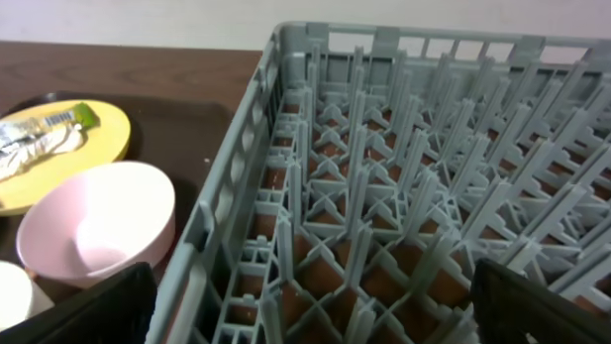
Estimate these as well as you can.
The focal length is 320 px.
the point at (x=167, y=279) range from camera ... 17.3 cm
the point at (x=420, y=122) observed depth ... 41.2 cm
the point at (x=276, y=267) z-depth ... 27.6 cm
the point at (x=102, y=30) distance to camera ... 57.4 cm
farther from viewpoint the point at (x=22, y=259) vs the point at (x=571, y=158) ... the point at (x=571, y=158)
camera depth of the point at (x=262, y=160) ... 34.3 cm
